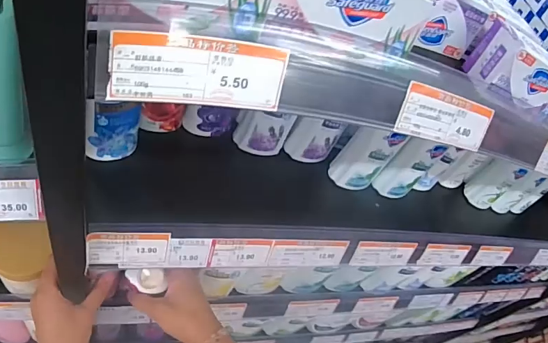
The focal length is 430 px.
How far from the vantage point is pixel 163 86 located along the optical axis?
21.8cm

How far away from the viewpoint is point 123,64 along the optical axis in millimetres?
204

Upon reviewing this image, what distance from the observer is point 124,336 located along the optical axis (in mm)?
765

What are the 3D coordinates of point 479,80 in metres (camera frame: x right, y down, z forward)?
(0.173, -0.082, 0.322)

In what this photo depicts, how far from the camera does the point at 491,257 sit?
0.597 m

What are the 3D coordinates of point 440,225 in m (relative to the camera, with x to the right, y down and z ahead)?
(0.264, 0.068, 0.632)

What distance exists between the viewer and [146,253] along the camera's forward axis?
396mm

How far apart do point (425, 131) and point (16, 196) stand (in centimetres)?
30.3

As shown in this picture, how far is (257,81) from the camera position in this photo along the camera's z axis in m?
0.236

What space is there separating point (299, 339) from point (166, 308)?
60.8 cm

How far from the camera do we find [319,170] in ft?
1.713

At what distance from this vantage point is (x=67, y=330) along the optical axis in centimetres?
38.6

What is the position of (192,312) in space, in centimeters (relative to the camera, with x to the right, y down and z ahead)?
(-8.5, 14.9, 43.2)

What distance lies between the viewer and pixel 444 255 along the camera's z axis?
557mm
